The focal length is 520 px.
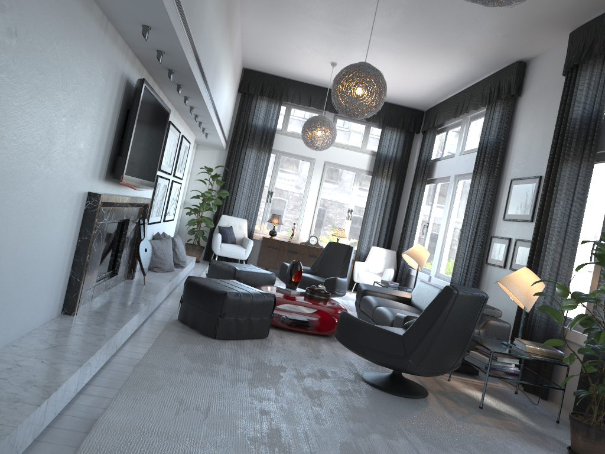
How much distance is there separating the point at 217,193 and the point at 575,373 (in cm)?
544

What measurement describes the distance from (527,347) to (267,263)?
5.21 meters

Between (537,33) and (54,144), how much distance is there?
4636 mm

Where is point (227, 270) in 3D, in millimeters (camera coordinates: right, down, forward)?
(-795, 685, 5566)

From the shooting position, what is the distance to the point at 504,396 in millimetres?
4067

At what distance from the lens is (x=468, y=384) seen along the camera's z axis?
13.8 feet

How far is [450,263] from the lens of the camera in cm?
706

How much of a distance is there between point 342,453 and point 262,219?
666cm

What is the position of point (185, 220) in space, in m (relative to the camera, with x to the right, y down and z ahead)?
(-1.97, 0.25, 8.80)

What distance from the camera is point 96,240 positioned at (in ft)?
11.5

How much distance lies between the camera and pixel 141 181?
4070 mm

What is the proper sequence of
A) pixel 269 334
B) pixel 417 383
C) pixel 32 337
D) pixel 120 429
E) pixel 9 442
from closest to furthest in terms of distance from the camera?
1. pixel 9 442
2. pixel 120 429
3. pixel 32 337
4. pixel 417 383
5. pixel 269 334

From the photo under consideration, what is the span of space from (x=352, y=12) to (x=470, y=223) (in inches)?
111

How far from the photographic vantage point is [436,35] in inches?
227

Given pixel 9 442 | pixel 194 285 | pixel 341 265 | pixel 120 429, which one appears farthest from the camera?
pixel 341 265

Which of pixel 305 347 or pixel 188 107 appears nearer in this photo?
pixel 305 347

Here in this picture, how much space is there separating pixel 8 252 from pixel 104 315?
120 centimetres

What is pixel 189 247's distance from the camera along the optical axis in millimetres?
8177

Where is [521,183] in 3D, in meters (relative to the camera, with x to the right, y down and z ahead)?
(2.30, -0.23, 5.48)

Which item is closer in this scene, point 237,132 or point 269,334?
point 269,334

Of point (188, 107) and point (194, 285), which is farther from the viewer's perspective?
point (188, 107)

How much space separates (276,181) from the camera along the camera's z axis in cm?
896

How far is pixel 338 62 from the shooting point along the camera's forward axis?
7472 mm
